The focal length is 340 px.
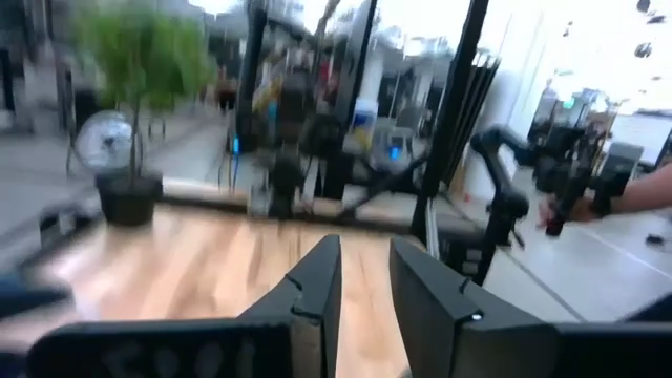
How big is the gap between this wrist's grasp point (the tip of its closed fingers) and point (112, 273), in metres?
0.54

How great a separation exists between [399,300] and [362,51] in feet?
3.55

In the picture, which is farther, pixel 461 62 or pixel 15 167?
pixel 15 167

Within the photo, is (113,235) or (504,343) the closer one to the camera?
(504,343)

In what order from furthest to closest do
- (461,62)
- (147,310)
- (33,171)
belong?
1. (33,171)
2. (461,62)
3. (147,310)

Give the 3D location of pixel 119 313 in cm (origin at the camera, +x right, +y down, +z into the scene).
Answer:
(-28.4, 15.6, 43.5)

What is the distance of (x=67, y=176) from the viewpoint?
7.993 feet

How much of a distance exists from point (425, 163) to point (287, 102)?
0.42m

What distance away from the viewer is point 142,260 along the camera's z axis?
545 mm

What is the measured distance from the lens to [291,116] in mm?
591

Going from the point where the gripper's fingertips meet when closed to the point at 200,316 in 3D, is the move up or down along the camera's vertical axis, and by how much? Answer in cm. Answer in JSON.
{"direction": "down", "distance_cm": 14.9}

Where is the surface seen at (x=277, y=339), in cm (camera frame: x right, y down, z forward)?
(-0.6, 1.6, 3.6)

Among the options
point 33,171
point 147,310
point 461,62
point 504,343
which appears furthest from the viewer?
point 33,171

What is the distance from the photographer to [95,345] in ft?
0.12

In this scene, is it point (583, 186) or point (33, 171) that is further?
point (33, 171)

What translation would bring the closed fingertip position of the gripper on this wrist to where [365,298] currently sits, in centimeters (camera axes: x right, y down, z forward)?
(3.5, 15.7, 45.3)

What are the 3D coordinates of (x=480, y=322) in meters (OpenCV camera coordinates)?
(0.024, 0.022, 0.058)

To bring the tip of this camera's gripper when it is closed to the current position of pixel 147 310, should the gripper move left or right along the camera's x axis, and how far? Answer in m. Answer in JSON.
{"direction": "left", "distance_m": 0.265}

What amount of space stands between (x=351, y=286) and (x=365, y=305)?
5.2 centimetres

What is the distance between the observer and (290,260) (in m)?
0.63

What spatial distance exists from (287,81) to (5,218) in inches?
85.07

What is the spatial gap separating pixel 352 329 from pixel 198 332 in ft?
1.61

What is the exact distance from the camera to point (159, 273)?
52.5 cm

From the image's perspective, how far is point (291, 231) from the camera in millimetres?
733

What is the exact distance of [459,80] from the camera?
777 millimetres

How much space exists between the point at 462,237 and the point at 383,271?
38.2 cm

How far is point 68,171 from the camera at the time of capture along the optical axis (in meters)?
2.54
